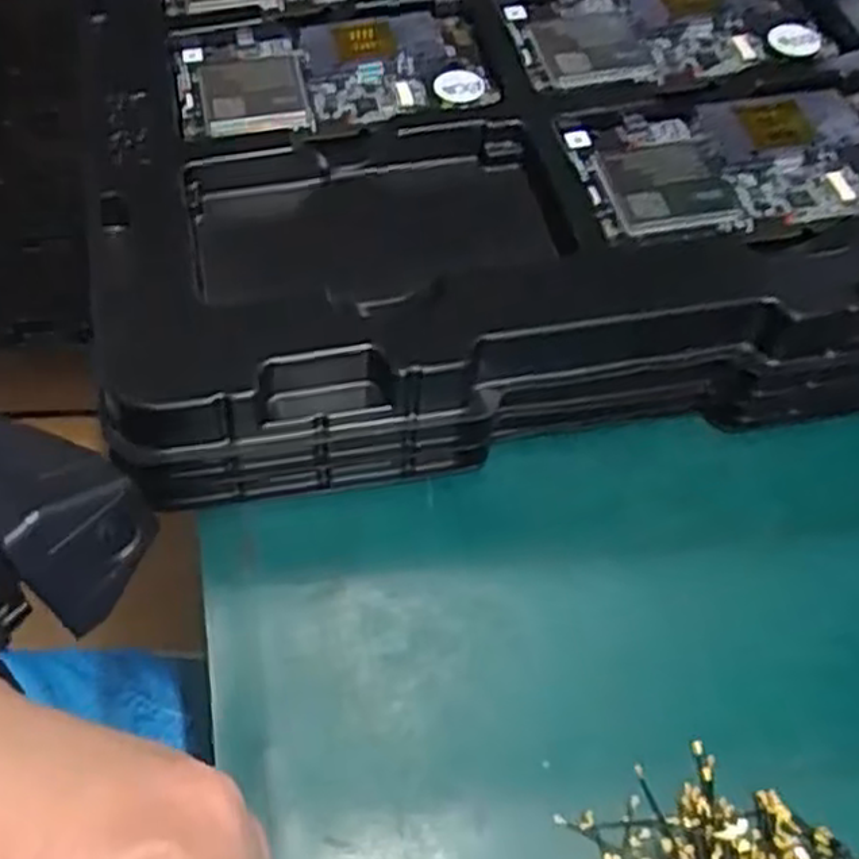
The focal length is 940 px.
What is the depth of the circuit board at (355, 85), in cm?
39.1
